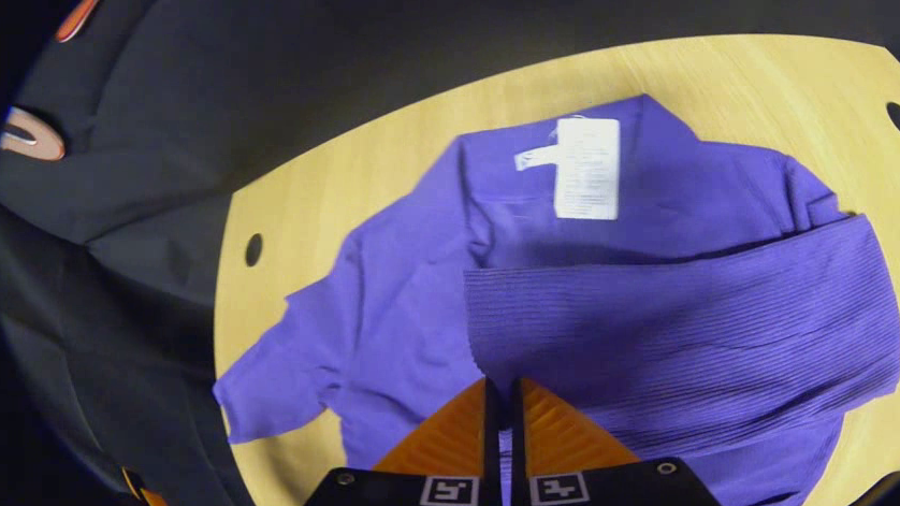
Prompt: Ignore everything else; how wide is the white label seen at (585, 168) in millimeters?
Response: 46 millimetres

